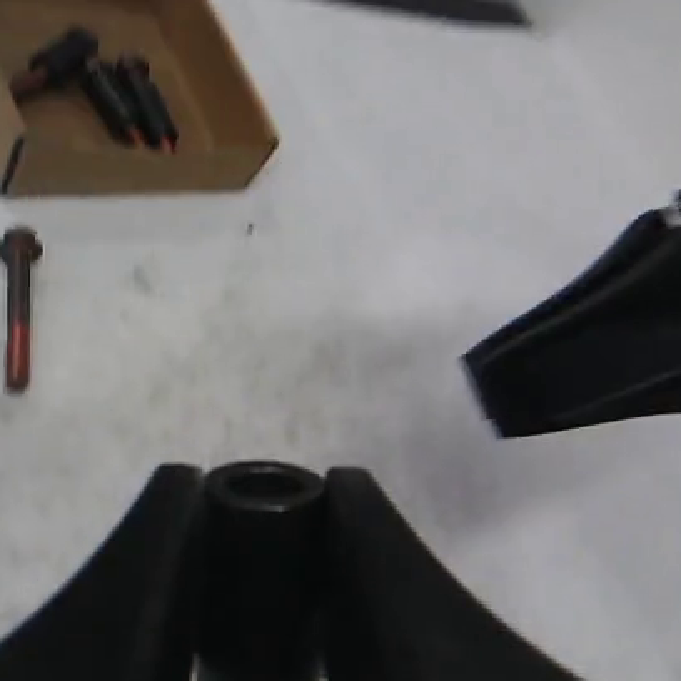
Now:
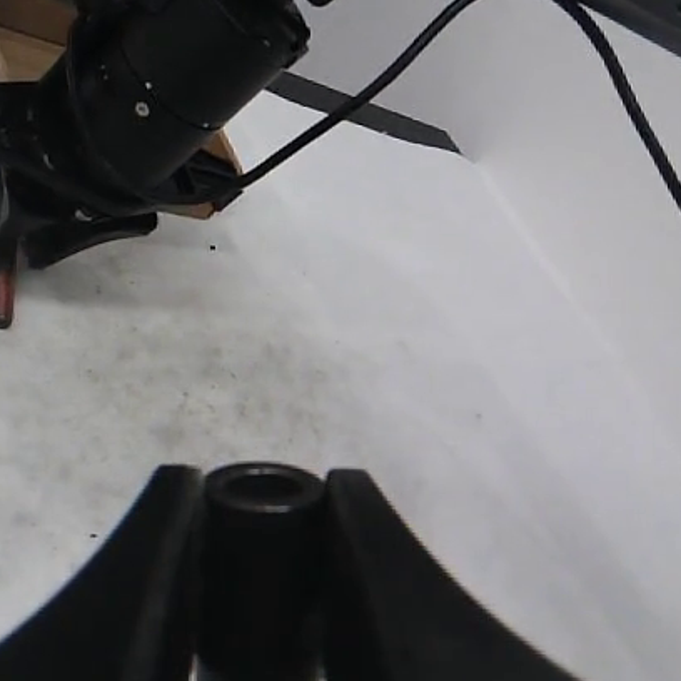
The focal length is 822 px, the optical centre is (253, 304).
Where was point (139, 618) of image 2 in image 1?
on the gripper
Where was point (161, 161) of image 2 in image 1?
moved
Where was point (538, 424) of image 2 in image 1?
hidden
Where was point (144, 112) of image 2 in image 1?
moved
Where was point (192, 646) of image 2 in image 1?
on the gripper
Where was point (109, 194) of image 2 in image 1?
moved
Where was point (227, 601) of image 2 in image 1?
on the gripper
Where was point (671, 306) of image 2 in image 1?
out of view
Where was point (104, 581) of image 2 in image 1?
on the gripper
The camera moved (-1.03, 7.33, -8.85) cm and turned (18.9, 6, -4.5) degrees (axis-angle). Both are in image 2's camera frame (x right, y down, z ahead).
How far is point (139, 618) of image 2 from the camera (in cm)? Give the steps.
Same point in image 1: it moves with the camera, so can't triangulate
Depth by eye ≈ 7.6 cm
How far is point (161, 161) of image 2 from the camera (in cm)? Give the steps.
Same point in image 1: it moved, so can't triangulate
Depth by eye ≈ 33.1 cm
